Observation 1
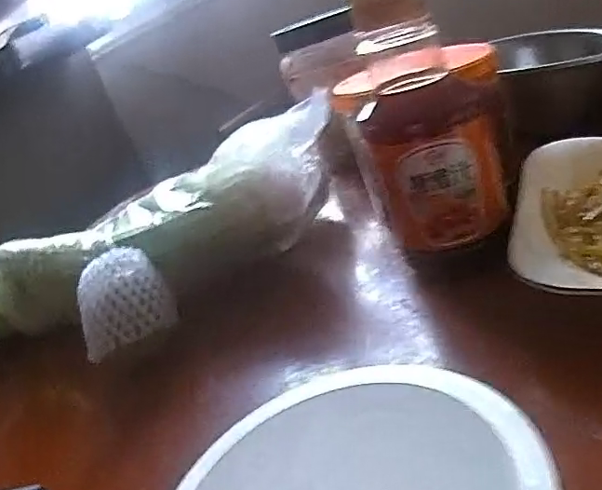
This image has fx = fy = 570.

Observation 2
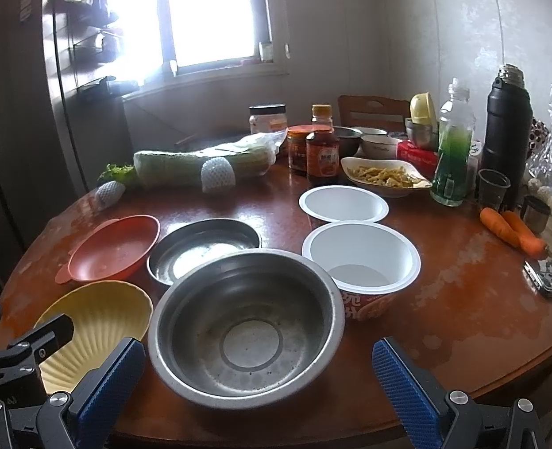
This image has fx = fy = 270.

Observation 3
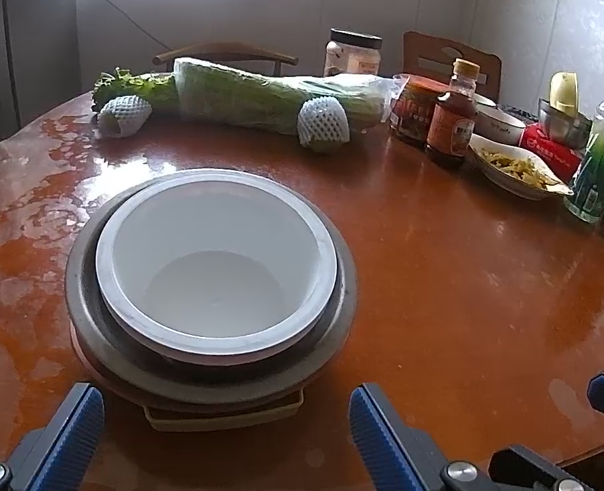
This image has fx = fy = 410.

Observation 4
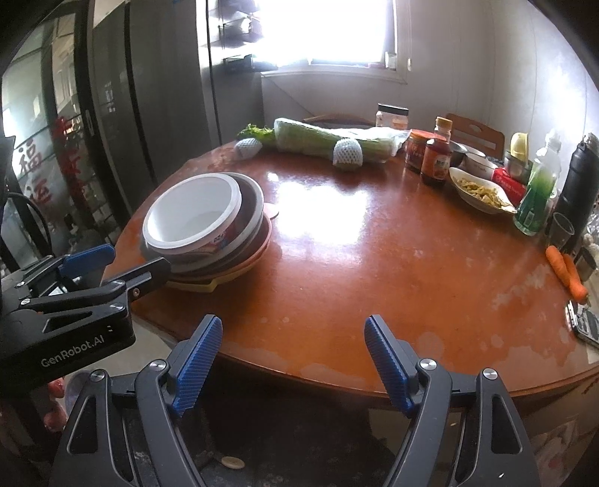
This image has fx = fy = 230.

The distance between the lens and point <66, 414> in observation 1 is 34cm.
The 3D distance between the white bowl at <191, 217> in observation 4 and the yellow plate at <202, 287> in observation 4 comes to 10cm.
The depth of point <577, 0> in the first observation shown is 110cm.
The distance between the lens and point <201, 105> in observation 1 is 140cm.
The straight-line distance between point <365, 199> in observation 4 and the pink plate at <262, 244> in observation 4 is 22cm.
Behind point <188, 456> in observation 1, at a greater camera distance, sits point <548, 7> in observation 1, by 87cm.
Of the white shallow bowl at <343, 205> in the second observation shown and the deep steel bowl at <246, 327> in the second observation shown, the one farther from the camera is the white shallow bowl.
